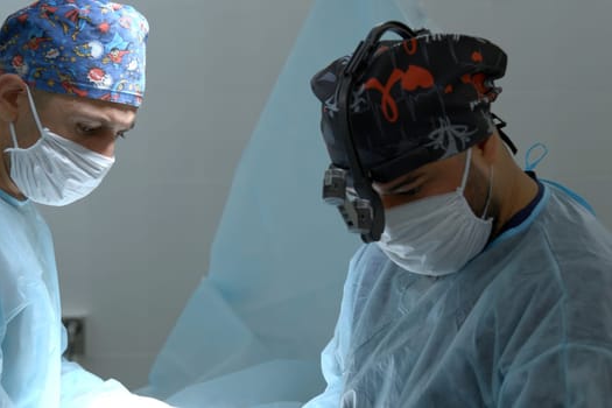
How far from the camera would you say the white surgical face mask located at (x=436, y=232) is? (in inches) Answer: approx. 57.2 in
